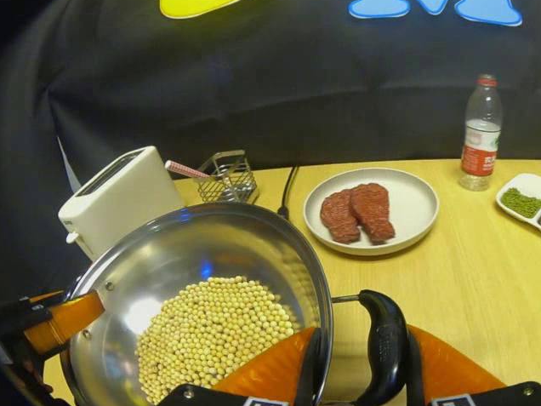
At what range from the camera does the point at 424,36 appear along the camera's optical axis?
35.1cm

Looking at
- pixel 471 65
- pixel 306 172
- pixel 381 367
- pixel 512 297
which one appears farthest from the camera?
pixel 306 172

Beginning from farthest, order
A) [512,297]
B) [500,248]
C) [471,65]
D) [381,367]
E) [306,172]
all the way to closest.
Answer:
[306,172] > [471,65] > [500,248] > [512,297] > [381,367]

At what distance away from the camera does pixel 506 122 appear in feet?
1.23

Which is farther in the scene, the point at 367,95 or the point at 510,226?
the point at 367,95

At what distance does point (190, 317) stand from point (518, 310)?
342mm

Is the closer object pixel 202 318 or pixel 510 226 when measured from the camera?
pixel 202 318

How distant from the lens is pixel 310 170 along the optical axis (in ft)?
1.88

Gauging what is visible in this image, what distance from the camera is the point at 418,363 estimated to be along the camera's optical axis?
0.08 m

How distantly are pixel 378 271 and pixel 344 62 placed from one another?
418 mm

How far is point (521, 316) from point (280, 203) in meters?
0.42

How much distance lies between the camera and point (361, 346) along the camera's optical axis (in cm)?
22.9

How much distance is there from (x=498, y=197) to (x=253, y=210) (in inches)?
14.95

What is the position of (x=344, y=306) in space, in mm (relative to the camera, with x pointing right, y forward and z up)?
(78, 280, -134)

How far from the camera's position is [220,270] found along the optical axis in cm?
25.4

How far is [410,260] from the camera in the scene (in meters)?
0.31

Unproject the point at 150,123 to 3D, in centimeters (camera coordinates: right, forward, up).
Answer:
(-31.6, 61.8, 22.1)

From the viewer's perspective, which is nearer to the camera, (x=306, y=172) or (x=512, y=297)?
(x=512, y=297)

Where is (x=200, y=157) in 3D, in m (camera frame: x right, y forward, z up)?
(-0.179, 0.656, 0.124)

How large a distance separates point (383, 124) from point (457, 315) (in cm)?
41.9

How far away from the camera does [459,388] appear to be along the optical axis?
5.4 cm

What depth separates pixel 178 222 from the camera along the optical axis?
26.7 centimetres

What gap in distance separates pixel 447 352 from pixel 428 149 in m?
0.52
